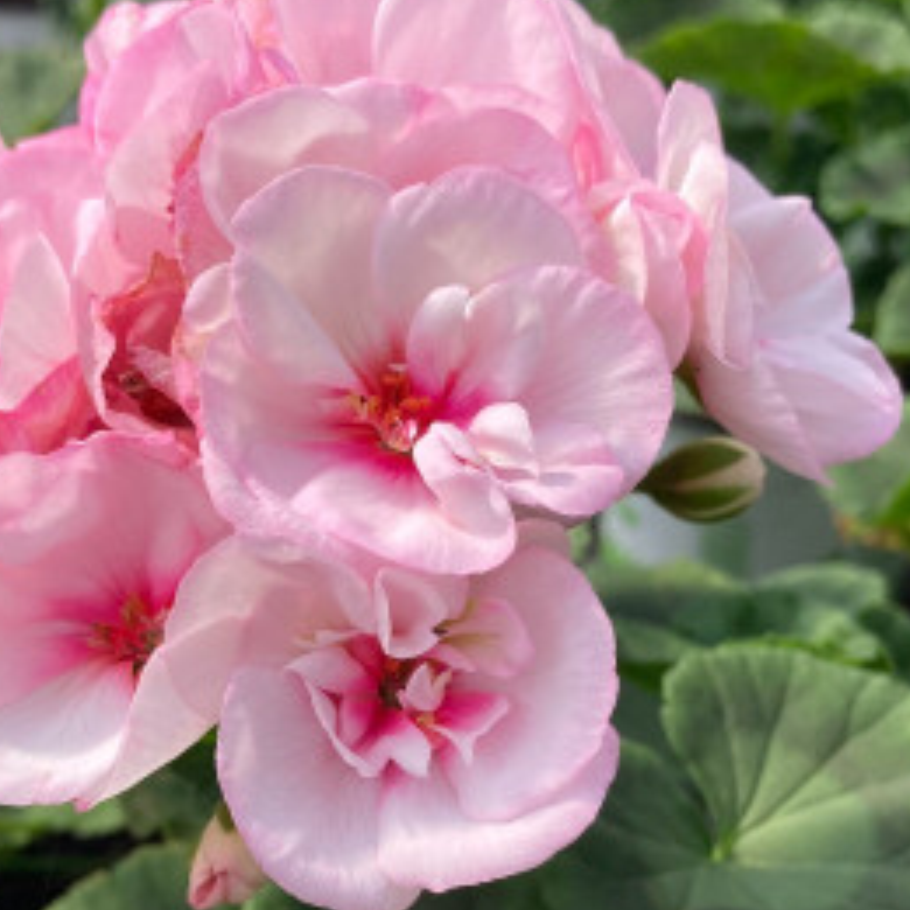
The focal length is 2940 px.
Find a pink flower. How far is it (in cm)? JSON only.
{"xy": [418, 369], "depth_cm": 29.3}
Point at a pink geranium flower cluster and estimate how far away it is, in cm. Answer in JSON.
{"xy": [302, 407], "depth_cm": 29.0}
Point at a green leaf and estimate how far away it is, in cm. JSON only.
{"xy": [806, 845], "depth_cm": 36.2}
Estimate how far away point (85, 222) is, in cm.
29.9
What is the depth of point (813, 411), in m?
0.312
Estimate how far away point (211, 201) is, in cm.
29.1
